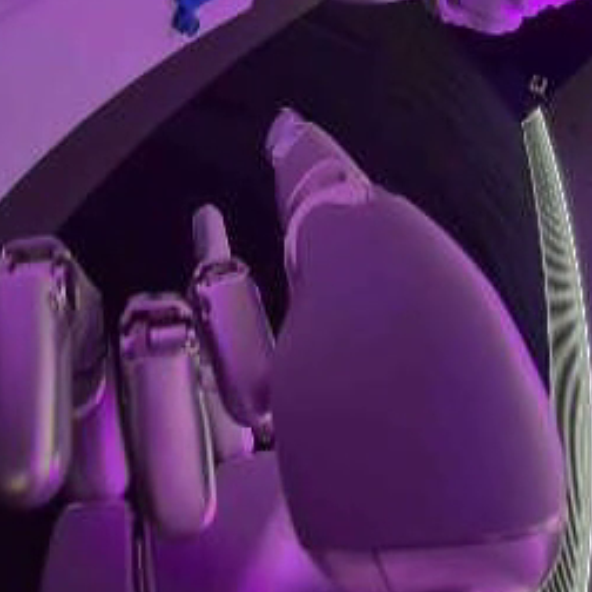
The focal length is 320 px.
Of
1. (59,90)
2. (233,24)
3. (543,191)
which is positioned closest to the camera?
(59,90)

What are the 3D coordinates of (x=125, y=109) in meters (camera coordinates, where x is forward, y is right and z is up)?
(0.267, -0.172, 0.146)

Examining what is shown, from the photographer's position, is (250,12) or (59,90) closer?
(59,90)

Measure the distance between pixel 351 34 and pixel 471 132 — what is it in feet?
2.72

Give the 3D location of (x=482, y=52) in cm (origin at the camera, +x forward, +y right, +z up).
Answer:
(204.5, 157.0, 160.8)

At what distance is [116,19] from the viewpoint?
173 mm

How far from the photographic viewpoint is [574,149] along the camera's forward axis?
1.59 metres

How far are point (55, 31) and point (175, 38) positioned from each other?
0.505 feet

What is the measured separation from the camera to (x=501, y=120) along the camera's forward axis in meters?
1.89

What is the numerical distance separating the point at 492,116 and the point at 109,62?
2.38 metres

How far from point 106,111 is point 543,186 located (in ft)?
7.88

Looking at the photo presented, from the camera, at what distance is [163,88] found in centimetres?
31.3

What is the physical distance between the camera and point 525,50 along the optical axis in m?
1.88

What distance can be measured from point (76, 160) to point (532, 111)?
3176mm

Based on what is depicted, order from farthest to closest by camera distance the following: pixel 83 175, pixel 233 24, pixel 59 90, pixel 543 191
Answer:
1. pixel 543 191
2. pixel 233 24
3. pixel 83 175
4. pixel 59 90

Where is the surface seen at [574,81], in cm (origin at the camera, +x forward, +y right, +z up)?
(175.6, 233.4, 138.7)

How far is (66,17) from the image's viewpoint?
131mm

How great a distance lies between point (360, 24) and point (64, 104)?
1.61 m

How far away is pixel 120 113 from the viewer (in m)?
0.27

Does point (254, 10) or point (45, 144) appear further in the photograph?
point (254, 10)

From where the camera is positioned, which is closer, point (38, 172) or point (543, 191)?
point (38, 172)

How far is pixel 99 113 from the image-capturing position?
0.759ft

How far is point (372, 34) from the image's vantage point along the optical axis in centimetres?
137.3
